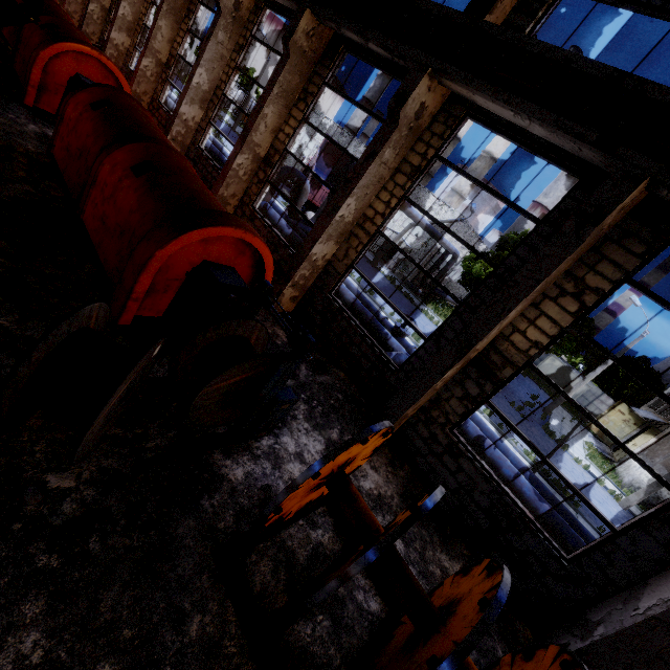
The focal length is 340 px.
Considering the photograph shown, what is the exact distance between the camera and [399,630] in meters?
3.97

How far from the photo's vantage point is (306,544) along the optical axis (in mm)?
4629

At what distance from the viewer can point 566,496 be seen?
46.0ft

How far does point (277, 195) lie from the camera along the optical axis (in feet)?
87.1

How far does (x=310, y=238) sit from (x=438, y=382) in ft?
15.3

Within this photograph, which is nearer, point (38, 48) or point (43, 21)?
point (38, 48)

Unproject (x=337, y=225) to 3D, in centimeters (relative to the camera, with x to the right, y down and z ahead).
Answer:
(6, -270, 828)

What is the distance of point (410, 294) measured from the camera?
99.2 feet

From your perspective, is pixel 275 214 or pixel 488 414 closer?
pixel 275 214

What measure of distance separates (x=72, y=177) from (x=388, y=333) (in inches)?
371

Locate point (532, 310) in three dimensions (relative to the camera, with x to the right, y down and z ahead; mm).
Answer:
(3698, -461, 6277)

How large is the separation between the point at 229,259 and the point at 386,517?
17.9 ft

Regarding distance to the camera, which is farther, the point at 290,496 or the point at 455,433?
the point at 455,433

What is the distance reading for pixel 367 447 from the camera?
434 centimetres

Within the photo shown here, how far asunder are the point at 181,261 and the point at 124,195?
180 cm

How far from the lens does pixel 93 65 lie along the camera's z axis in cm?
984

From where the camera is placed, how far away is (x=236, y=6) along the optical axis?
11.2 metres

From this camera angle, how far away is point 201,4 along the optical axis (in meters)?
13.3

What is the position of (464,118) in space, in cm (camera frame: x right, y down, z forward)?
(278, -465, 720)

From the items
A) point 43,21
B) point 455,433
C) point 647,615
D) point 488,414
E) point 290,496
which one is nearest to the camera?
point 290,496

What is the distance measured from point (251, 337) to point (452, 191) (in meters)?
53.0

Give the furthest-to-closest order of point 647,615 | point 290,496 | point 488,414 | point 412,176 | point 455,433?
point 488,414, point 412,176, point 455,433, point 647,615, point 290,496

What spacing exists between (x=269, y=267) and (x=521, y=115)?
16.9 ft
